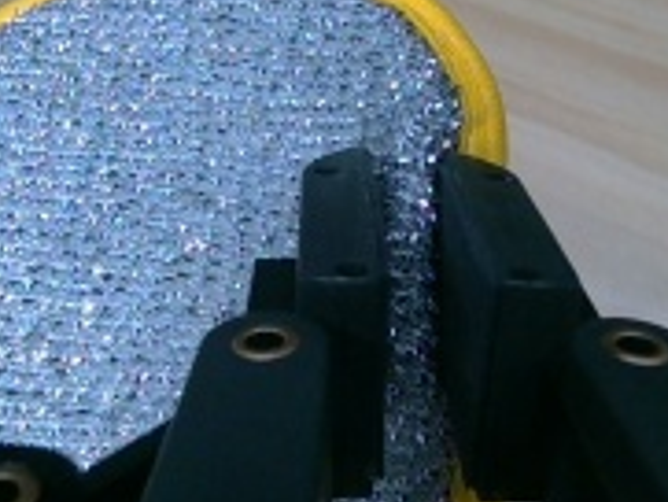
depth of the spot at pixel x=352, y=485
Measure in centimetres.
8.1
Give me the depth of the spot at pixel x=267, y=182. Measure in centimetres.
10.5
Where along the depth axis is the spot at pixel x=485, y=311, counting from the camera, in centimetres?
7.7
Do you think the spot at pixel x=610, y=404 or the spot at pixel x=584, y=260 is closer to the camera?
spot at pixel x=610, y=404
